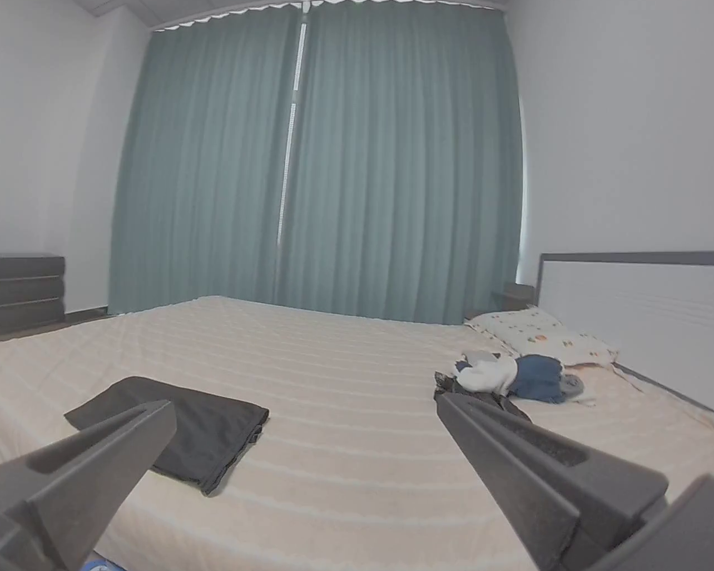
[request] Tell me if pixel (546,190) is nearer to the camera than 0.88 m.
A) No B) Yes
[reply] A)
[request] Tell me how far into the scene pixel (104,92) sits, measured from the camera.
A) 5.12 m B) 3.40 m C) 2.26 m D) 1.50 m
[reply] D)
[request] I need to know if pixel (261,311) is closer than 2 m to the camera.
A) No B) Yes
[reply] B)
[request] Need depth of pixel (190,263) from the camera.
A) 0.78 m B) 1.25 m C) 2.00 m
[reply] C)
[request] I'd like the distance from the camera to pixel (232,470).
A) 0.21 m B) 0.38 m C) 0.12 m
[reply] B)
